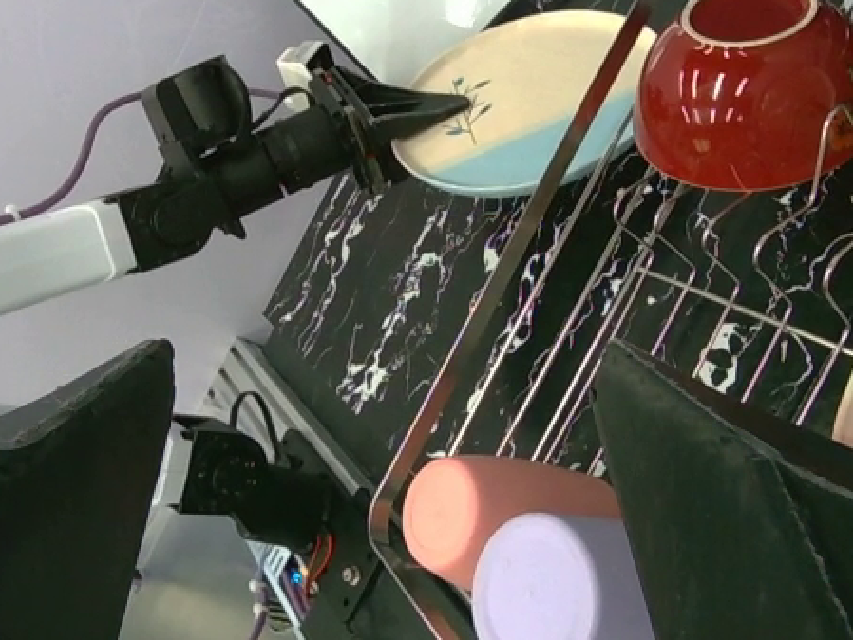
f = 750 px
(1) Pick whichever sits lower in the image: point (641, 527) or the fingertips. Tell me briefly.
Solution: In the image, point (641, 527) appears lower than the fingertips.
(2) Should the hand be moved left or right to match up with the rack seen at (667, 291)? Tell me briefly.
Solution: The rack seen at (667, 291)? right.
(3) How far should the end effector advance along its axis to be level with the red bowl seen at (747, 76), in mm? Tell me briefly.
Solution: Approximately 197 mm.
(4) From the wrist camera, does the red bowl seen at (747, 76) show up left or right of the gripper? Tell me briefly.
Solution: Going by the photo, right.
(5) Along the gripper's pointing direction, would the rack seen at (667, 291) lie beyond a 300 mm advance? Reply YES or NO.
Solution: NO
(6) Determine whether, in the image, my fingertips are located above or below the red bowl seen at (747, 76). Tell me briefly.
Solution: The fingertips appear below the red bowl seen at (747, 76) in the image.
